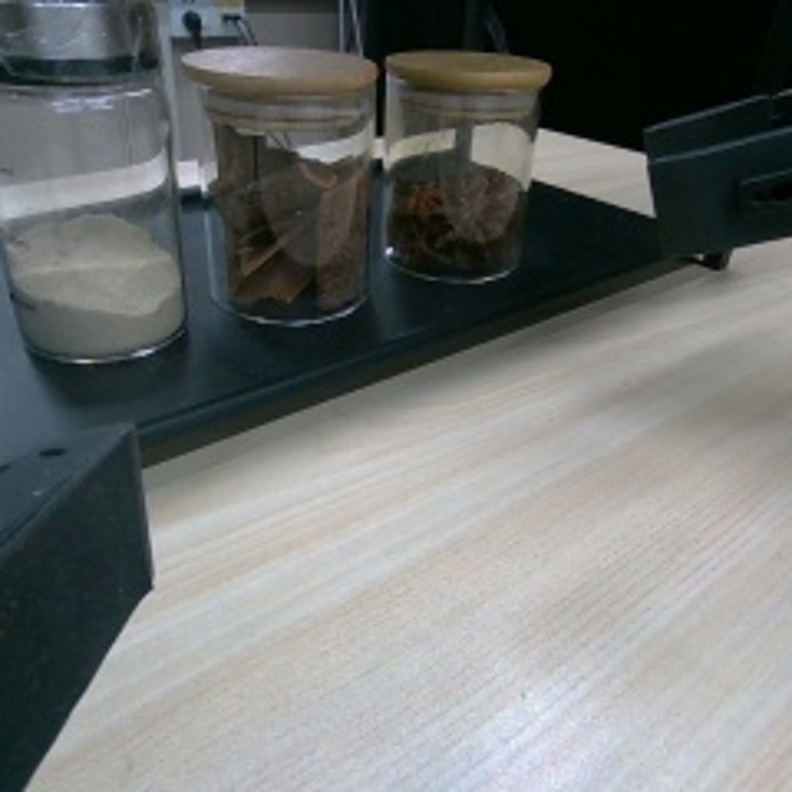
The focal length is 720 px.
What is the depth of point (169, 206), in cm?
23.2
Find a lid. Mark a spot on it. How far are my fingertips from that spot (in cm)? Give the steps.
Where the fingertips would meet: pixel (476, 444), depth ≈ 11.4 cm
Lid: pixel (262, 74), depth ≈ 22.8 cm
Forward = object depth − fingertip depth = 22.8 − 11.4 = 11.4 cm
Right of the fingertips ≈ -5.8 cm
Down from the fingertips ≈ -11.0 cm
Total distance = √(forward² + right² + down²) = √(11.4² + (-5.8)² + (-11.0)²) = 16.9 cm
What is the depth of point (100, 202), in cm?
21.0
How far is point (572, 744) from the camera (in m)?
0.141
